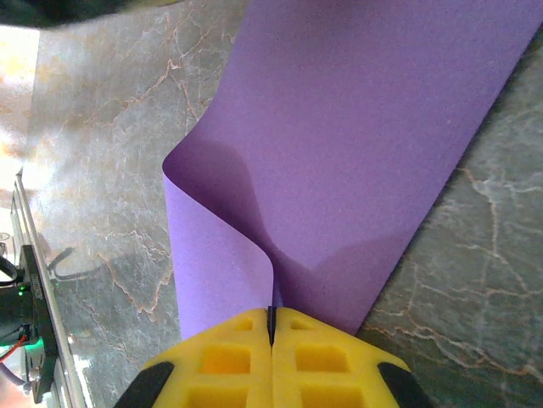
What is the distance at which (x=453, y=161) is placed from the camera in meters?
0.07

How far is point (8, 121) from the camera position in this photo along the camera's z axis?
20.95 inches

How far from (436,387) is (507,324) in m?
0.02

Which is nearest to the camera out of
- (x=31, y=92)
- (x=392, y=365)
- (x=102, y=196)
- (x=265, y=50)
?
(x=392, y=365)

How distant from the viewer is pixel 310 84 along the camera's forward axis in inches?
3.72

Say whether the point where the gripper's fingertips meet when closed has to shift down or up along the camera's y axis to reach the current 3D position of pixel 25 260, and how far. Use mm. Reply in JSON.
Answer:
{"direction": "down", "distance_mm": 37}

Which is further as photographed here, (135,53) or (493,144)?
(135,53)

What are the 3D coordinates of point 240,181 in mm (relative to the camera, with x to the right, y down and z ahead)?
(-12, -7, 115)

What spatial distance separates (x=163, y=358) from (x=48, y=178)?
1.276 feet

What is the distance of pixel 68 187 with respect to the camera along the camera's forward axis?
0.30 m

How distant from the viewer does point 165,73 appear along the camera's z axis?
0.17 meters

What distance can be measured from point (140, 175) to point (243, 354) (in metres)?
0.14

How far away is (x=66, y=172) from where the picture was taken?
312 millimetres

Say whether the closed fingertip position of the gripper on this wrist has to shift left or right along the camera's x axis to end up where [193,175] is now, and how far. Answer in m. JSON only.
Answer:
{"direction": "left", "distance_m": 0.034}

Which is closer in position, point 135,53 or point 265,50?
point 265,50

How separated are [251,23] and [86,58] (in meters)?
0.23

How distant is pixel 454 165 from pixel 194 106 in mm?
111

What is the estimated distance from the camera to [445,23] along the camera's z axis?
6.9 cm

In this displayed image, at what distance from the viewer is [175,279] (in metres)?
0.15

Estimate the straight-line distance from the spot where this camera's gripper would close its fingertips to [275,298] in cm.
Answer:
0.9

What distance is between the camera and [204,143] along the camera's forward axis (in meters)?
0.13

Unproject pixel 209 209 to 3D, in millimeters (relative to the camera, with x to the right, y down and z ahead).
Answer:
(-26, 3, 129)

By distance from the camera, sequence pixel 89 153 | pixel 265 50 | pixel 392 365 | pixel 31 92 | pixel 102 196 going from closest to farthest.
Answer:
pixel 392 365
pixel 265 50
pixel 102 196
pixel 89 153
pixel 31 92

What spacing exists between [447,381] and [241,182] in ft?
0.26

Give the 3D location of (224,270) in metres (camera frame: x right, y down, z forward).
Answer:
(-0.018, 0.025, 0.119)

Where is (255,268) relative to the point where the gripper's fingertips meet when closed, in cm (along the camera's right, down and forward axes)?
(-0.7, -1.4, 1.3)
